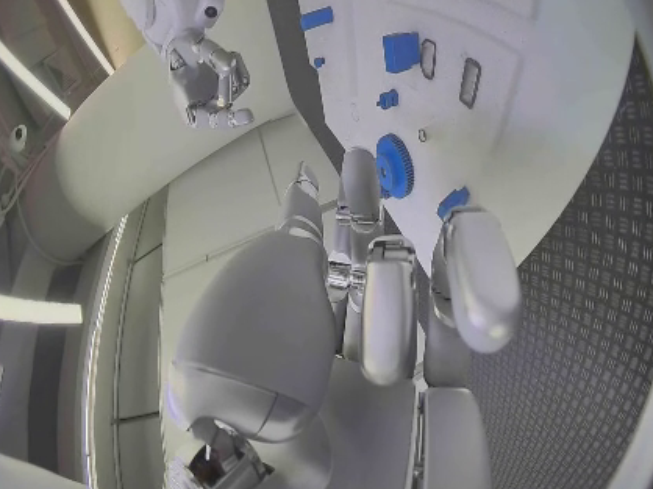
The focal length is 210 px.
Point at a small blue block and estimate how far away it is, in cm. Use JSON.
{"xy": [402, 50], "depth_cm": 11.4}
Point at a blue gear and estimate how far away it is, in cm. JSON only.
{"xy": [394, 160], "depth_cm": 21.1}
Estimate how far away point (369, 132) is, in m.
0.259
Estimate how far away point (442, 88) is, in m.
0.115
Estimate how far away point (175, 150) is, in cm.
142.9
